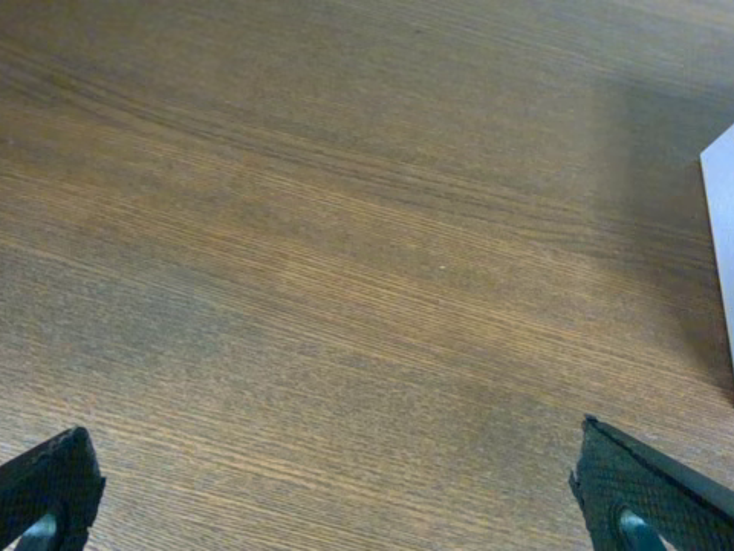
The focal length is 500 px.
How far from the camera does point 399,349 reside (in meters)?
0.264

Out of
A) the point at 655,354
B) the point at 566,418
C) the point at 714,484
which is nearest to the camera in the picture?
the point at 714,484

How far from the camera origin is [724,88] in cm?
40.7

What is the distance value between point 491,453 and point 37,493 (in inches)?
8.36

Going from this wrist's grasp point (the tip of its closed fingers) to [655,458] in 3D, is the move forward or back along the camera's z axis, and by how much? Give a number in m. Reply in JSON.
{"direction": "back", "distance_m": 0.017}

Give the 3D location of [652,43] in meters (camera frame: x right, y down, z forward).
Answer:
(0.237, -0.193, 0.422)

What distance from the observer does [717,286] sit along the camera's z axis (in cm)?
31.4

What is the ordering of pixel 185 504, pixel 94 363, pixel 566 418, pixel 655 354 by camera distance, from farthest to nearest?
1. pixel 655 354
2. pixel 566 418
3. pixel 94 363
4. pixel 185 504

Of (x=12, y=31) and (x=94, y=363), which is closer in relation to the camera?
(x=94, y=363)

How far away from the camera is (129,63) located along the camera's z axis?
332 millimetres

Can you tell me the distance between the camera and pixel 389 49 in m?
0.375

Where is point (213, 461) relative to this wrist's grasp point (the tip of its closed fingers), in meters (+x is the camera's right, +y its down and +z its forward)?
(-0.065, 0.052, 0.130)

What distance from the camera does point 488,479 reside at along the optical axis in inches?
9.44

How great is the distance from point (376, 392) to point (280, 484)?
6.3 cm

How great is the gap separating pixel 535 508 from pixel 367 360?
0.106 metres

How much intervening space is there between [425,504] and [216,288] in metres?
0.151

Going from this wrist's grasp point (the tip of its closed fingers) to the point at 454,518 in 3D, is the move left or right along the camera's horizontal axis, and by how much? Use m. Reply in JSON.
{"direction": "right", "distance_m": 0.046}

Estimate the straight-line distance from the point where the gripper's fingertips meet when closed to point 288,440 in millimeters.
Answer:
150

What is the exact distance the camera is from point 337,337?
0.860ft

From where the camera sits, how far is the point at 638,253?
317mm

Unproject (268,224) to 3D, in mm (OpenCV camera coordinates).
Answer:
(-58, -30, 288)

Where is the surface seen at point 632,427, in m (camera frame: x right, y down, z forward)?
(0.138, 0.079, 0.263)

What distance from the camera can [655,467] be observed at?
76mm

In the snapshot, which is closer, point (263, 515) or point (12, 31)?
point (263, 515)

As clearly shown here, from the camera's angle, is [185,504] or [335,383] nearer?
[185,504]

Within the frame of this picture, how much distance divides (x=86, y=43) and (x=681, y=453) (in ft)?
1.458

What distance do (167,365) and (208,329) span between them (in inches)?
1.04
